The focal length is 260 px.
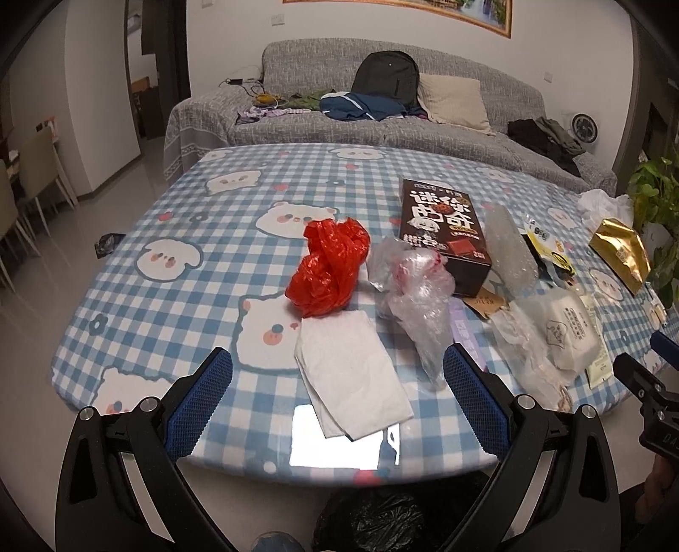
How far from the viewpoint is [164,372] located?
0.565 feet

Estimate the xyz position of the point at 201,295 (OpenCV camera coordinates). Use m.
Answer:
(-0.132, 0.016, 0.231)

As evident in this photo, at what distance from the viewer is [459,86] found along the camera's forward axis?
3.503 feet

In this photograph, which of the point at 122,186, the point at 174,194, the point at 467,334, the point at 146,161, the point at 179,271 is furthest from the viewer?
the point at 146,161

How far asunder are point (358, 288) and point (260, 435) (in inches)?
6.09

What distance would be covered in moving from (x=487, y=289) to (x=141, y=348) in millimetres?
350

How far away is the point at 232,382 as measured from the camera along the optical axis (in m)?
0.17

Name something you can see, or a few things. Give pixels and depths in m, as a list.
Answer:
- checked table (178,297): 0.227 m

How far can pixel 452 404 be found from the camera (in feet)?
0.55

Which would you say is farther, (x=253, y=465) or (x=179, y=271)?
(x=179, y=271)

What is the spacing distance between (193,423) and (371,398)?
0.13 m

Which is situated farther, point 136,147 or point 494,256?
point 136,147

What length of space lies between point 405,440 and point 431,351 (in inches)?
2.63

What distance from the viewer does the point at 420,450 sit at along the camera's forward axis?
0.14 meters

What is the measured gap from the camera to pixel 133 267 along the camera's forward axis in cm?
25.4

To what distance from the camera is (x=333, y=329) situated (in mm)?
204

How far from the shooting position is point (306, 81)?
1172 millimetres

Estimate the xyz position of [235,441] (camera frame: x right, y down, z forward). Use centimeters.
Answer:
(-6.9, 11.1, 14.4)
